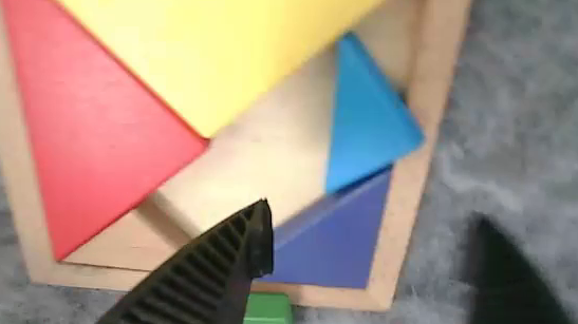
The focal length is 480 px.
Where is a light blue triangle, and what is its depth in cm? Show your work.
Pixel: (365, 117)
Edge pixels: (333, 112), (415, 119)
Size in the image = √((415 - 333)² + (119 - 112)²) = 82 px
Real size ≈ 2.4 cm
Depth = focal length × real size / size in the image = 480 × 2.4 / 82 = 14.0 cm
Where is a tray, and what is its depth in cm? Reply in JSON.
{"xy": [445, 48], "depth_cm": 13.1}
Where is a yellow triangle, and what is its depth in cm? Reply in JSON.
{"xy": [206, 26], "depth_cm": 13.3}
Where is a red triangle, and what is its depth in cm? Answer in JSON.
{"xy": [78, 121], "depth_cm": 14.6}
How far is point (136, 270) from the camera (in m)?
0.174
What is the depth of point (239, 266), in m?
0.109
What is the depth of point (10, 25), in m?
0.134
